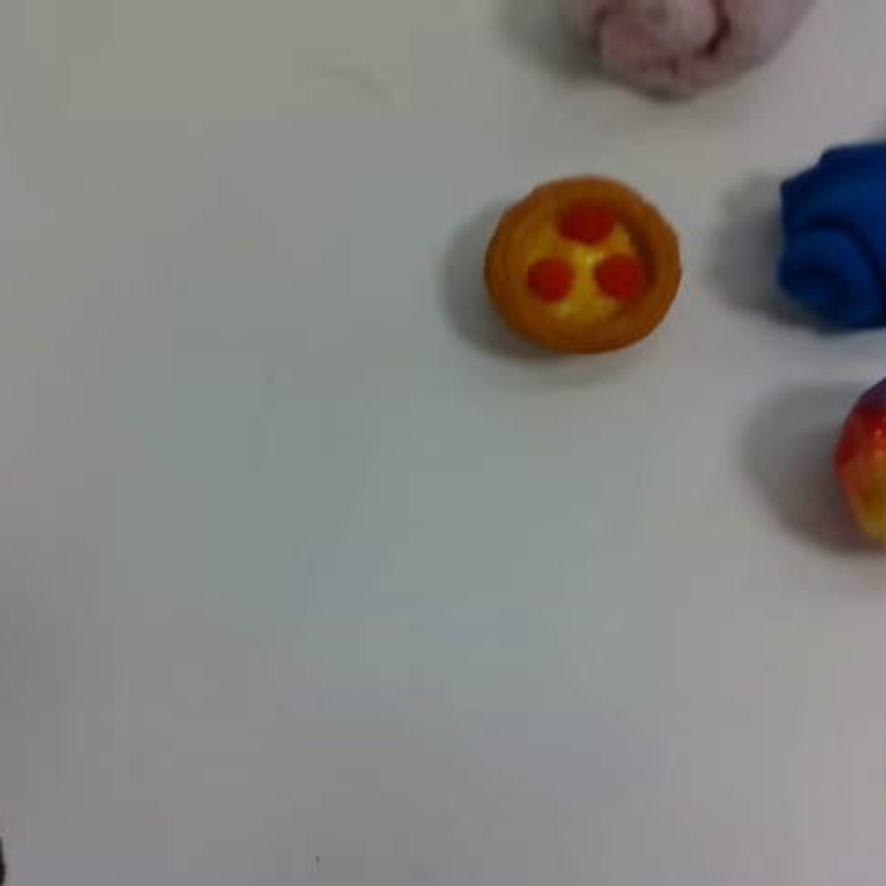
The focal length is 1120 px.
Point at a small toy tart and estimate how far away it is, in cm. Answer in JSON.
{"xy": [584, 259], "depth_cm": 41.7}
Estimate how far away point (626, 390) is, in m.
0.43
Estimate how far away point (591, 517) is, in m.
0.42
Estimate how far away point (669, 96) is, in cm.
47.3
